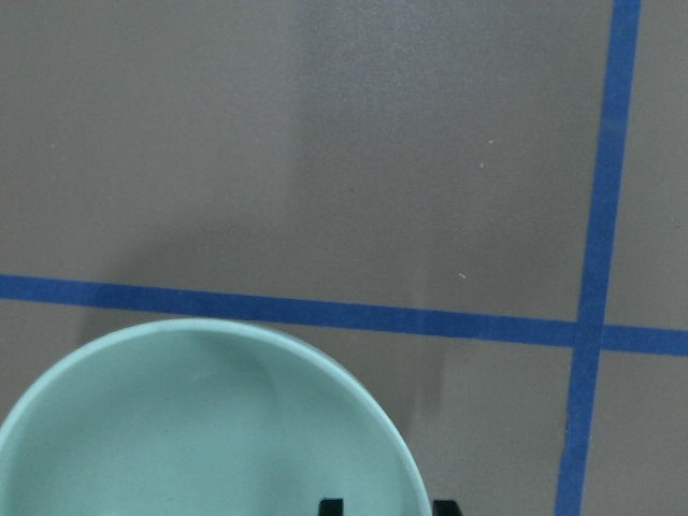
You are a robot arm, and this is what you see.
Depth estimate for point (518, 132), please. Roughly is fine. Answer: 19 centimeters.
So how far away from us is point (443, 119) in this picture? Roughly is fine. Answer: 19 centimeters.
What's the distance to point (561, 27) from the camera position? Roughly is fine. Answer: 18 centimeters.
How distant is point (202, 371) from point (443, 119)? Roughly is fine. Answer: 13 centimeters.
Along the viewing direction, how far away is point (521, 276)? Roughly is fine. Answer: 19 centimeters.
